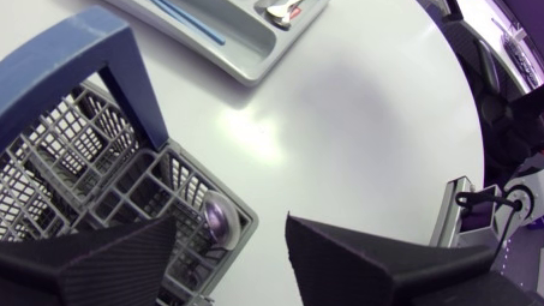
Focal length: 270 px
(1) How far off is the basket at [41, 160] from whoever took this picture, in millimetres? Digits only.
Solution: 108
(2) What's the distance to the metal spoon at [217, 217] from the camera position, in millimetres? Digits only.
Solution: 112
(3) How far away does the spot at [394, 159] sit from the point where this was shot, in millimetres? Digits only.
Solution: 341
